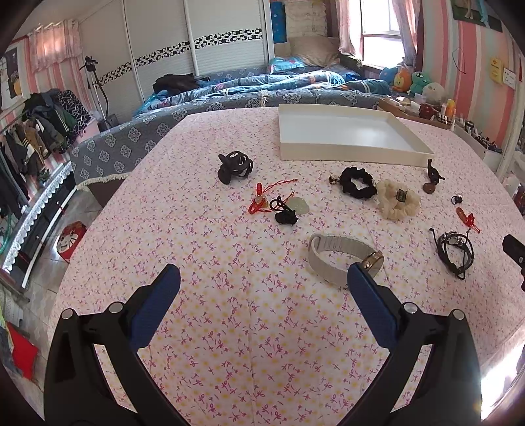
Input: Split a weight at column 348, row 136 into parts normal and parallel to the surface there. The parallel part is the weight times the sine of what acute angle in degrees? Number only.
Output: 1
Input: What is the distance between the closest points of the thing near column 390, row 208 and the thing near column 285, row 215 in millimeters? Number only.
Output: 113
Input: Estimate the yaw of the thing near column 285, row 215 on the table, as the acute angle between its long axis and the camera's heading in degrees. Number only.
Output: 19
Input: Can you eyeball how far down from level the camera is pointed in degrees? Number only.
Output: 46
